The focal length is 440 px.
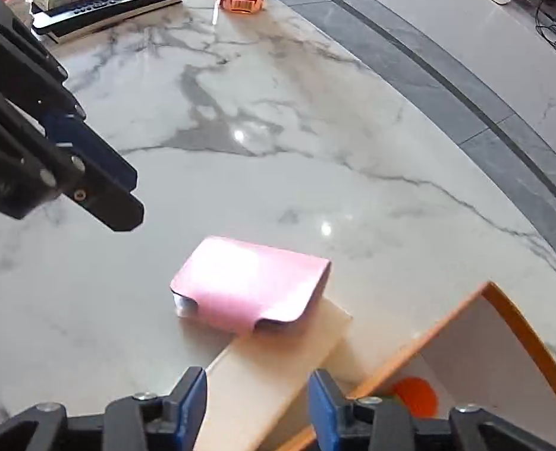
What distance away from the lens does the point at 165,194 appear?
0.396 meters

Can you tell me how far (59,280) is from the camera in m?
0.325

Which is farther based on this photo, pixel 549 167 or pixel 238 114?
pixel 549 167

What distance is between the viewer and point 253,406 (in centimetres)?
27.7

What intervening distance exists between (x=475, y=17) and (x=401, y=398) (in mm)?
1643

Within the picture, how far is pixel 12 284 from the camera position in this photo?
0.311 metres

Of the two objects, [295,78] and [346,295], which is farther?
[295,78]

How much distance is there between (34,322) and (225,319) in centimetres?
15.0

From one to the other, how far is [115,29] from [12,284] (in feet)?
1.265

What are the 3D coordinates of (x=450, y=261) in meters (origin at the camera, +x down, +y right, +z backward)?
(0.034, 0.177, -0.434)

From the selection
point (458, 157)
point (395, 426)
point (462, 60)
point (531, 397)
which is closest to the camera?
point (395, 426)

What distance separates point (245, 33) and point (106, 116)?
0.255m

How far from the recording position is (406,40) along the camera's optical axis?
1605mm

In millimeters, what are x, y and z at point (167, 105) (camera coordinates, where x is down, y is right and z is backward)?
(-133, -119, -466)

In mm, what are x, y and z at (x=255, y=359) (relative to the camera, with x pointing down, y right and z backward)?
(92, -15, -297)

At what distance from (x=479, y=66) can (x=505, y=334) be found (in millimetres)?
1585

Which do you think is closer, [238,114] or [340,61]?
[238,114]

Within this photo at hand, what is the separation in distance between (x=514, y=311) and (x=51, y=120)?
29.5cm

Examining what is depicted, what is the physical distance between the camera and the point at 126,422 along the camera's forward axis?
79 mm

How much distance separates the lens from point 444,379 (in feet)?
1.129

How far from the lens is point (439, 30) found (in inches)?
63.49

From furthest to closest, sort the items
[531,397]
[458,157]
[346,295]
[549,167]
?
[549,167]
[458,157]
[346,295]
[531,397]

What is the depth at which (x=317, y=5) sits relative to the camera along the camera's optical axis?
5.283 feet
